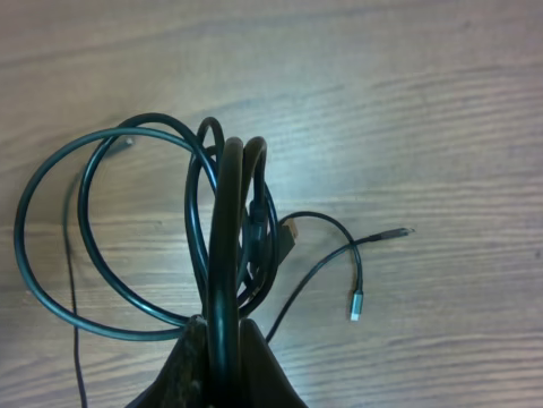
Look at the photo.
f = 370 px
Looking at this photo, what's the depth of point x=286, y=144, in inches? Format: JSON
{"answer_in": 16.7}
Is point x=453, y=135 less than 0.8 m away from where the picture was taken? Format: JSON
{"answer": true}
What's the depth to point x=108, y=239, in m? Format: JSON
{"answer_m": 0.421}
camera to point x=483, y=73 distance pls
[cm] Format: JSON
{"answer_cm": 42.4}
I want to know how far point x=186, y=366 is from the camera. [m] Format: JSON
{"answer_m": 0.067}
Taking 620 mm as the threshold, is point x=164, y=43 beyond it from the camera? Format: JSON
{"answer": false}
